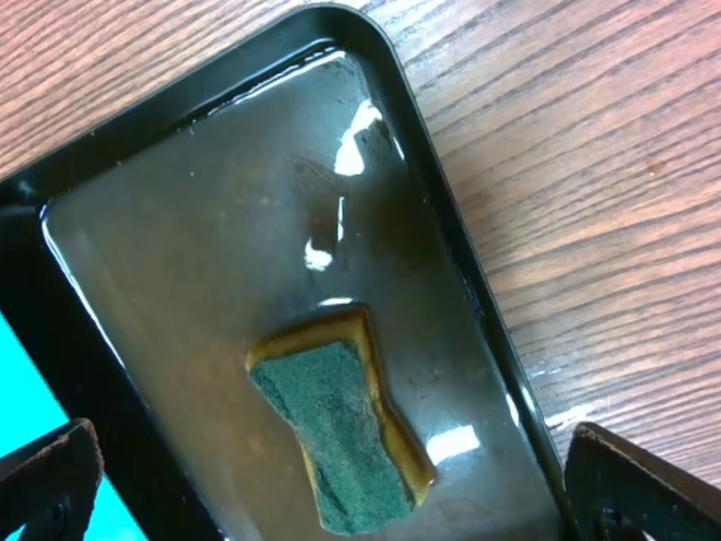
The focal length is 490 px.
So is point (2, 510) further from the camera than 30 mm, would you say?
Yes

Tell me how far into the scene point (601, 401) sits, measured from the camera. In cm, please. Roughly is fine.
About 23 cm

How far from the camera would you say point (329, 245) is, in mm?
About 214 mm

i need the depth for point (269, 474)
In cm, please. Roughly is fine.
About 25 cm

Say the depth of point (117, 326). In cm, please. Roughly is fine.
About 23 cm

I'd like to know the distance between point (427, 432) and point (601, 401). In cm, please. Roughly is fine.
About 8 cm

